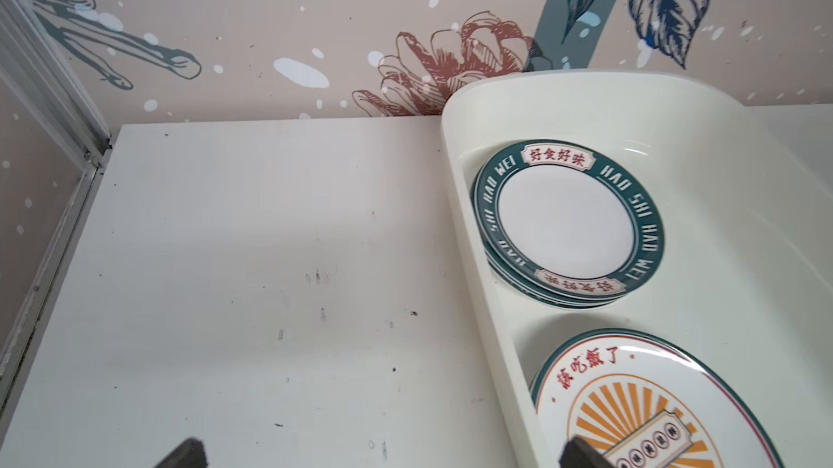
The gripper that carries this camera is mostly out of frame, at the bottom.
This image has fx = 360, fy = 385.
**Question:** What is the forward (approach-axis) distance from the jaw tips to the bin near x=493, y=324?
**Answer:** 13.0 cm

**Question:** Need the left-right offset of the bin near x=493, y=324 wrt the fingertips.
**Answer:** Right by 7.4 cm

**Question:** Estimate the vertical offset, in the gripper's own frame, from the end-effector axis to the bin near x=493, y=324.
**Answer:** Down by 6.2 cm

